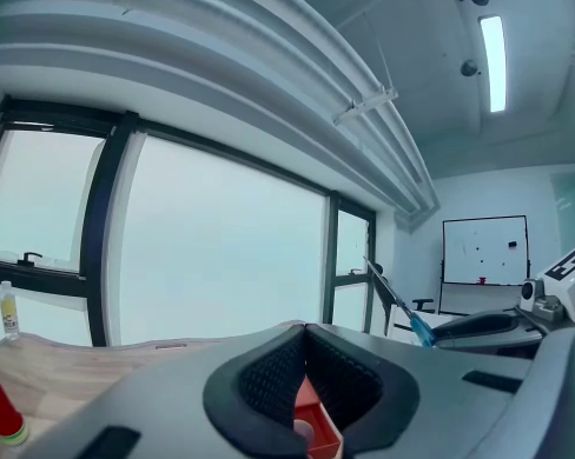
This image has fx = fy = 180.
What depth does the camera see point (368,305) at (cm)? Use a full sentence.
From the lens, point (368,305) is about 201.8 cm away.
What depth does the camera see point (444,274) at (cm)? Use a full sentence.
From the lens, point (444,274) is about 185.4 cm away.
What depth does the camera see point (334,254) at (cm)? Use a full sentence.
From the lens, point (334,254) is about 157.4 cm away.
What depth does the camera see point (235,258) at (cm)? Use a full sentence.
From the lens, point (235,258) is about 109.1 cm away.
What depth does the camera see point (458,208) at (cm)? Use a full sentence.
From the lens, point (458,208) is about 201.4 cm away.
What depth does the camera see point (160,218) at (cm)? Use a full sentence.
From the lens, point (160,218) is about 84.6 cm away.
